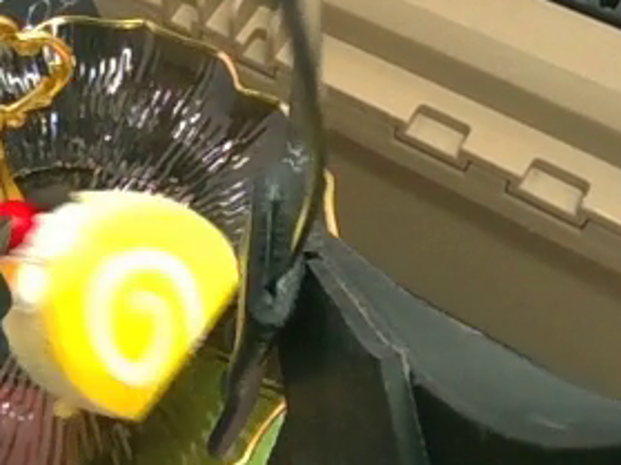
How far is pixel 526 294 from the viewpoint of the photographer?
0.49 metres

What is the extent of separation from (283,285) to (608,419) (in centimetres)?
5.4

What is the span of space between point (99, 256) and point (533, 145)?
0.21 metres

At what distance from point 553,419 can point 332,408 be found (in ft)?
0.11

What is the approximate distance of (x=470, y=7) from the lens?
393 mm

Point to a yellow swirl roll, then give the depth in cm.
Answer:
(143, 297), 25.3 cm

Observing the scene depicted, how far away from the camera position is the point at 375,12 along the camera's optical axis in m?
0.40

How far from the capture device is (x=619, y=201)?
0.39m

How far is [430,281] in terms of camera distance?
21.00 inches

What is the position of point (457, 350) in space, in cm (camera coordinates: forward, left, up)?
(9.3, -1.3, -1.0)

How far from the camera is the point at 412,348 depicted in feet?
0.30

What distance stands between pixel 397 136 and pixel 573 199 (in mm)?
71

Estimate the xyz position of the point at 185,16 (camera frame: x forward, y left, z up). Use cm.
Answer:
(42.6, 5.6, 9.7)

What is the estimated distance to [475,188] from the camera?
0.41 meters

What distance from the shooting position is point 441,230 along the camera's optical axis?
48.5cm
